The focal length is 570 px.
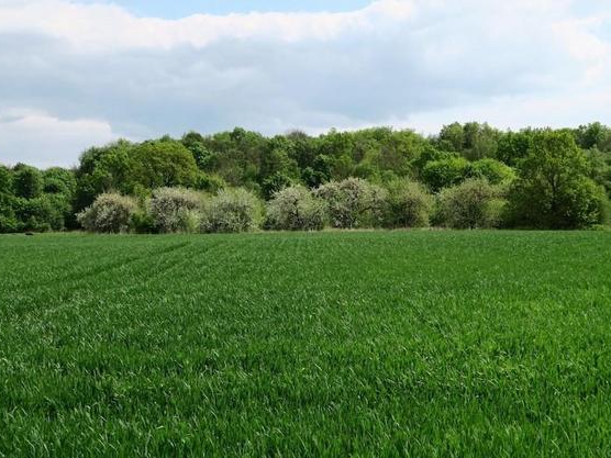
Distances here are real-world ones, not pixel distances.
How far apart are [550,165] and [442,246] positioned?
117 feet

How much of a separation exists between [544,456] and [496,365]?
8.32ft

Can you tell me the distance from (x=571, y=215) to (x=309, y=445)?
64421 mm

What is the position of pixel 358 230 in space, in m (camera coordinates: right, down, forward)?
(6.87, 0.15, 74.51)

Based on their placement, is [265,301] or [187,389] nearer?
[187,389]

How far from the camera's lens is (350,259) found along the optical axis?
996 inches

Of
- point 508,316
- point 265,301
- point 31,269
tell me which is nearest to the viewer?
point 508,316

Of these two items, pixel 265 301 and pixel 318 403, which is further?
pixel 265 301

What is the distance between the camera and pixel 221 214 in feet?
248

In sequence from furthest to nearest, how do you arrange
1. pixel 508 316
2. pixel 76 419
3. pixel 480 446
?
pixel 508 316 → pixel 76 419 → pixel 480 446

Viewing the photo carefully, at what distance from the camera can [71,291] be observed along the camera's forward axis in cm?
1630

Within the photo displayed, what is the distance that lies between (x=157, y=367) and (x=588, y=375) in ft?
15.8

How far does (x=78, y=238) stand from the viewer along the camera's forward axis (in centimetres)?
6045

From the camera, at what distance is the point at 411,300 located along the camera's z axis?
12.3 metres

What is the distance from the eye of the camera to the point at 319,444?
4284 millimetres

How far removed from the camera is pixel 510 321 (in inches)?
371

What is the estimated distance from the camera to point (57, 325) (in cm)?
1012

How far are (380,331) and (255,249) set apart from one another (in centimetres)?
2609

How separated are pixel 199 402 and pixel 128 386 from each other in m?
0.96

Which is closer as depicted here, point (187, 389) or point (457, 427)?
point (457, 427)

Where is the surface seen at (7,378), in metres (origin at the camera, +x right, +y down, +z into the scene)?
(-3.44, 1.72, 6.41)

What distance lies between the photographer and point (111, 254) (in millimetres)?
32375

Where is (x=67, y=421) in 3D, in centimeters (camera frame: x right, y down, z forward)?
(-211, 171, 497)
